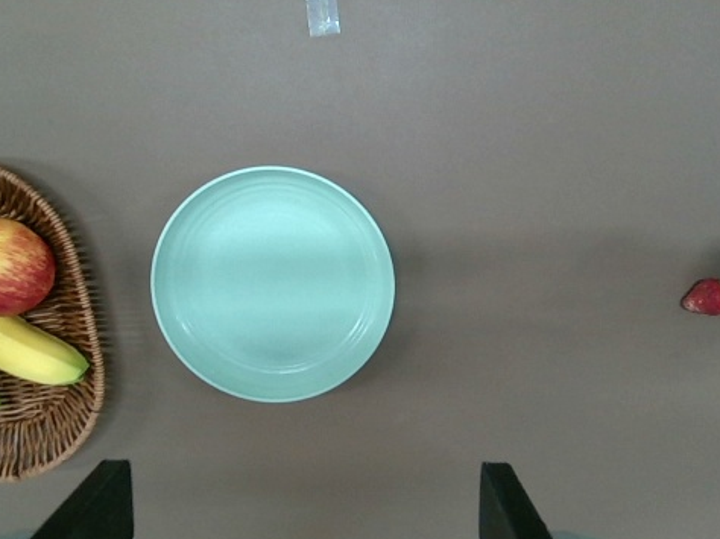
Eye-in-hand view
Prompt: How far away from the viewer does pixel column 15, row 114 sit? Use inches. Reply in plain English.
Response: In this image, the depth of pixel column 15, row 114 is roughly 18.2 in.

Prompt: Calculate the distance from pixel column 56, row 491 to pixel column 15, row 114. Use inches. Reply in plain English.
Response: Going straight from pixel column 56, row 491 to pixel column 15, row 114 covers 13.4 in.

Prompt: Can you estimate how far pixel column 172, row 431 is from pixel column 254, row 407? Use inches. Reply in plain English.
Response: Going straight from pixel column 254, row 407 to pixel column 172, row 431 covers 3.1 in.

